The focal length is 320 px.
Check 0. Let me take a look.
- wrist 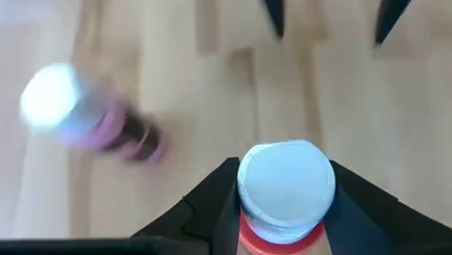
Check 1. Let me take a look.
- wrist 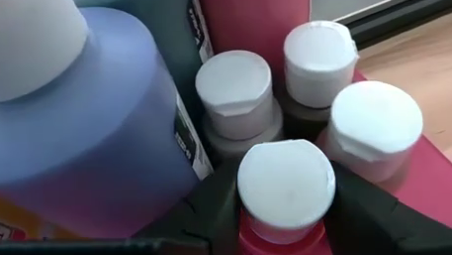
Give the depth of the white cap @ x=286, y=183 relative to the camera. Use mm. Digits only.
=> 83
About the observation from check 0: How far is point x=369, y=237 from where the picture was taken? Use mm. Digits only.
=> 68
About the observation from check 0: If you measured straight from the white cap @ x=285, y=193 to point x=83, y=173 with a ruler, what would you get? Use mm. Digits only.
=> 192
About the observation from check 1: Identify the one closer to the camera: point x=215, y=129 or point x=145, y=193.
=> point x=145, y=193
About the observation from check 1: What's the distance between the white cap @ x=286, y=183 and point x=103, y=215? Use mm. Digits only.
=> 46
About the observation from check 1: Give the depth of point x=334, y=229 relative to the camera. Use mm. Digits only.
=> 89
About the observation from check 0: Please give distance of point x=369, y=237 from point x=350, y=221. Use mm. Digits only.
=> 10
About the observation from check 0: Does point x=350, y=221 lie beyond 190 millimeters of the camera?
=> no
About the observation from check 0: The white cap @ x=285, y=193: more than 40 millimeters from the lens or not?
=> yes
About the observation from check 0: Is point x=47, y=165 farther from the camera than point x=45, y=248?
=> yes
